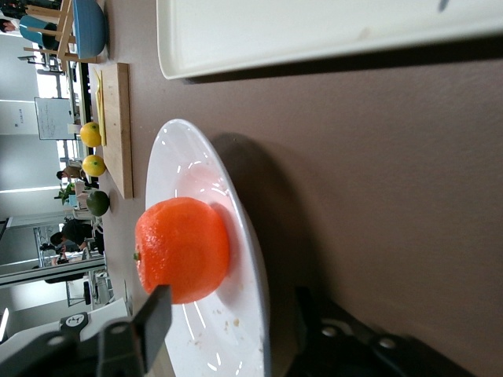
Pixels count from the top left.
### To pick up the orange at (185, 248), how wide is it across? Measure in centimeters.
About 6 centimeters

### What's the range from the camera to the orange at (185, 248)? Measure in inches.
About 7 inches

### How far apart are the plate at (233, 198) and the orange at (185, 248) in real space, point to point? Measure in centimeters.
About 7 centimeters

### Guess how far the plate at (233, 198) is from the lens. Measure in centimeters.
About 14 centimeters

